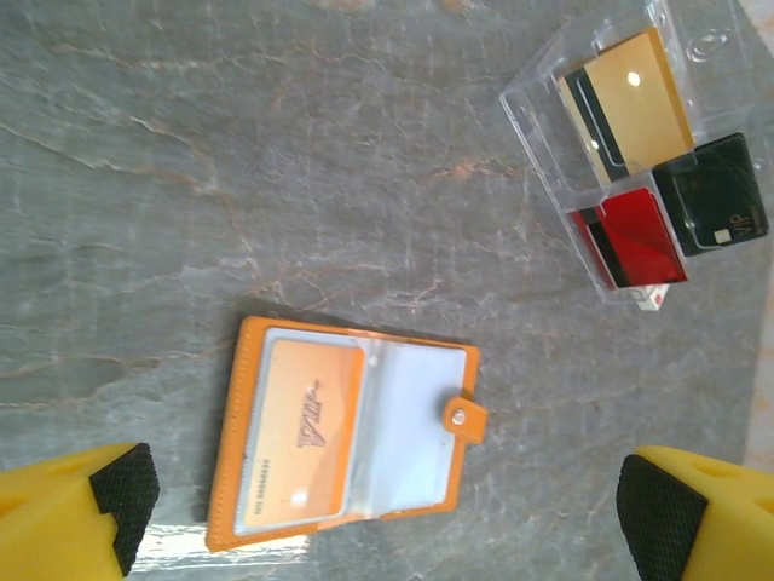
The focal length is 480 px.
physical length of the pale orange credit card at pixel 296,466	0.087 metres
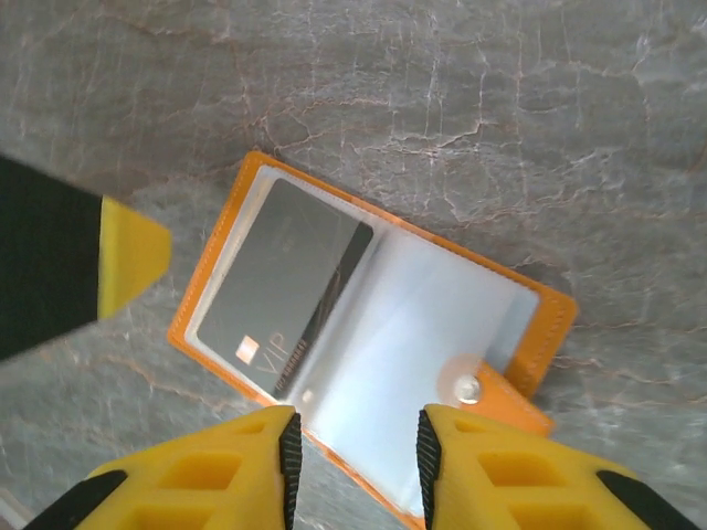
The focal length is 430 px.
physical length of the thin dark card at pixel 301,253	0.084 metres
